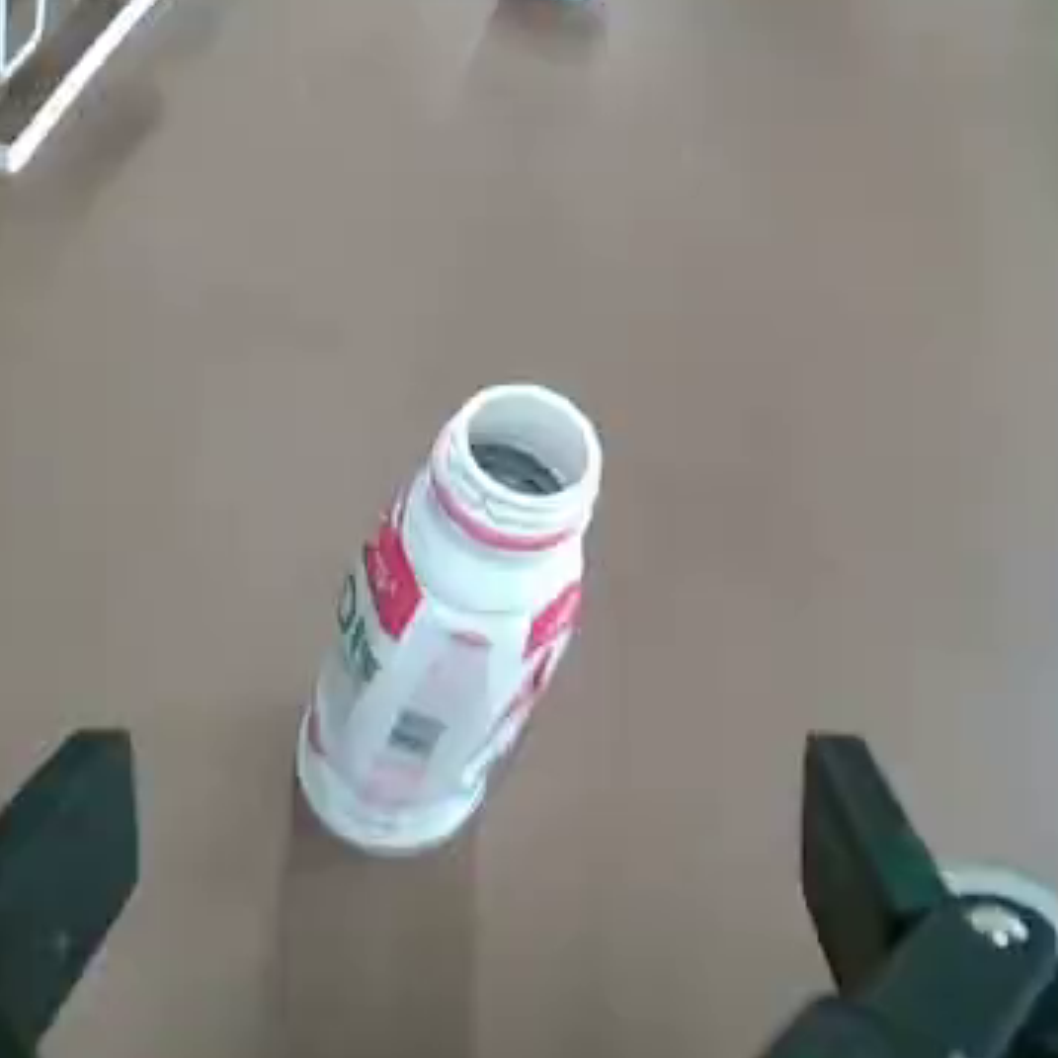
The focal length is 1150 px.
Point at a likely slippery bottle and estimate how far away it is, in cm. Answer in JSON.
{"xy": [457, 606], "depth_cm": 28.2}
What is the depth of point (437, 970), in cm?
37.4
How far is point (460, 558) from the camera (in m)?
0.27
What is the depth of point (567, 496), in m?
0.27
